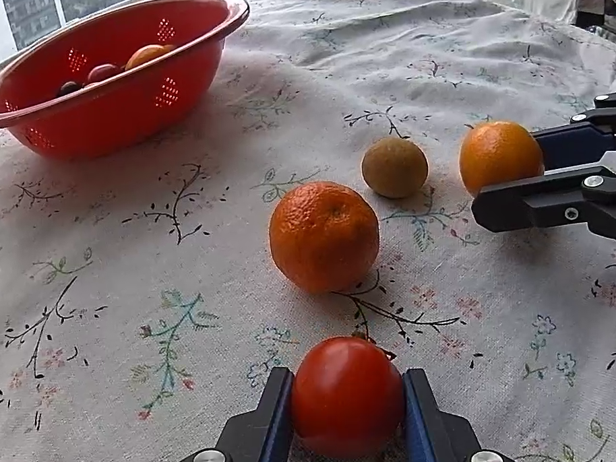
- Perspective aside, which is larger in reality, the brown kiwi or the bumpy mandarin?
- the bumpy mandarin
- quick depth q: does the brown kiwi need to go farther from the cam or closer to the cam to get to the red tomato @ 347,397?
- closer
- Which way does the red tomato @ 347,397 have to go in the picture to reach the brown kiwi? Up or down?
- up
- When the bumpy mandarin is moved to the red tomato @ 347,397, is the motion up or down in the image?
- down
